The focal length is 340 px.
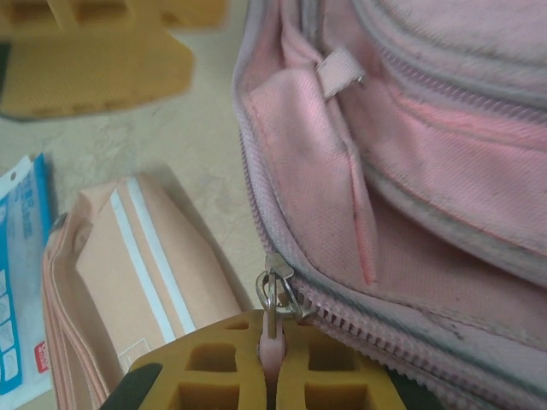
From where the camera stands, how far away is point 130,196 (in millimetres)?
191

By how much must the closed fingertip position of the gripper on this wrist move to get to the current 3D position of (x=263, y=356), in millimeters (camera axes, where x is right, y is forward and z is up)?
(-2, -29, 4)

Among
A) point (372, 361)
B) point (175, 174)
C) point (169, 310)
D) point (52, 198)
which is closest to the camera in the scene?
point (372, 361)

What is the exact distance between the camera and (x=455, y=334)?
0.062 meters

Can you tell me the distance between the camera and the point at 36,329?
0.229 m

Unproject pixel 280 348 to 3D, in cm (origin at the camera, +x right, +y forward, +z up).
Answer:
(0.2, 6.8, -3.0)

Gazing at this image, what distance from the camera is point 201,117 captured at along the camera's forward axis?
209 mm

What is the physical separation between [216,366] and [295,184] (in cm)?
4.6

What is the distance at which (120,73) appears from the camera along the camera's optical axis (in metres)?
0.117

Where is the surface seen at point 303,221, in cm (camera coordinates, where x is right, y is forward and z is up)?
(0.8, 8.0, -0.4)

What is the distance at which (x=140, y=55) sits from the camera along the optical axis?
0.120 metres

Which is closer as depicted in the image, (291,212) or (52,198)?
(291,212)

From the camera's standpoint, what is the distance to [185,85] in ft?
0.415

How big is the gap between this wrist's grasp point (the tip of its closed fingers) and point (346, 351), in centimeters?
2.9

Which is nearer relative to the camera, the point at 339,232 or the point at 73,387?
the point at 339,232

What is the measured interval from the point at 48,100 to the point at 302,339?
10.9 cm

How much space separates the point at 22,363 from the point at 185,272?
15.7cm

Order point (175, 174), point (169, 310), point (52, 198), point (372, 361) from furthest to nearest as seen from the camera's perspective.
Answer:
point (52, 198)
point (175, 174)
point (169, 310)
point (372, 361)

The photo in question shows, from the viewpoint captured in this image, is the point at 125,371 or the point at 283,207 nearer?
the point at 283,207

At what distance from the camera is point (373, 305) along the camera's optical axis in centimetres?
6.5

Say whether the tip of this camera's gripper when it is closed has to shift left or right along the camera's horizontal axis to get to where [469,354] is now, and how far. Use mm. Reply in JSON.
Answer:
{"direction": "right", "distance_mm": 35}

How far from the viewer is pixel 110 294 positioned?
0.619ft

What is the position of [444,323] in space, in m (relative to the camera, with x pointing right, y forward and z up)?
(0.033, 0.063, -0.023)

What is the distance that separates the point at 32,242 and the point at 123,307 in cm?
12.4

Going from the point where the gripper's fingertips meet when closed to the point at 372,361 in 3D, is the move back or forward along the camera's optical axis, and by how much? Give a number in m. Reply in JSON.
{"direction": "back", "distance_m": 0.030}
